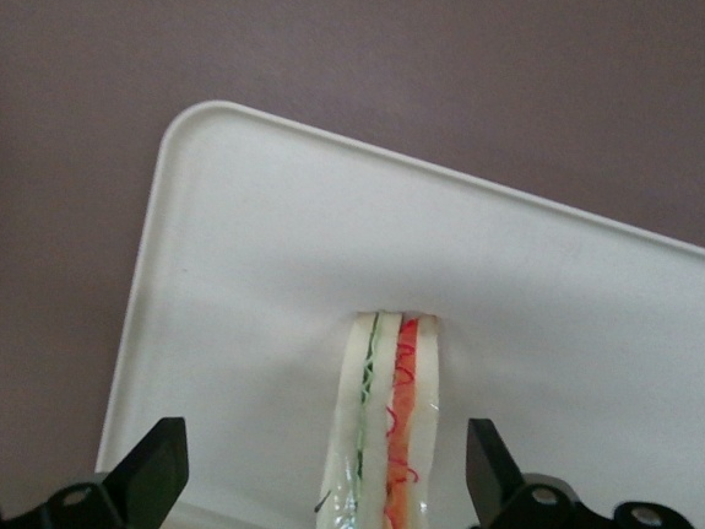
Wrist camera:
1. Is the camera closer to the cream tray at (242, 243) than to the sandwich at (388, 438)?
no
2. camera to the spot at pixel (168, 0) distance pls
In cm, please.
around 25.6 cm
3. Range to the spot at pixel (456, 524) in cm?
around 28.6 cm
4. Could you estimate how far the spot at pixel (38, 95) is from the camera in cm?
around 27.3 cm
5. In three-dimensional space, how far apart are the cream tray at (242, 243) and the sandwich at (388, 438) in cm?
around 13.6 cm
